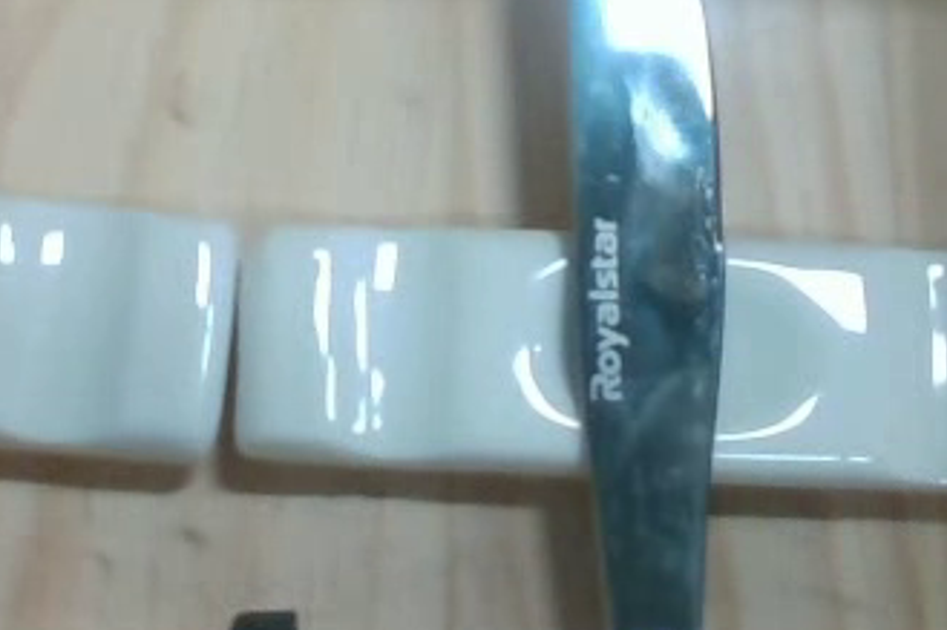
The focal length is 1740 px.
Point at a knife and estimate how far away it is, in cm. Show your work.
Pixel: (643, 93)
Edge pixels: (580, 370), (718, 367)
Span in the image = sqrt((718 - 580)^2 + (370 - 367)^2) = 138 px
Real span: about 1.8 cm
Distance = focal length * real span / span in the image = 1740 * 1.8 / 138 = 22.7 cm
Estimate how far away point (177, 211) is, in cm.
24.4
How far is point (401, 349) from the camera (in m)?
0.230
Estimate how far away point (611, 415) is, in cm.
22.8
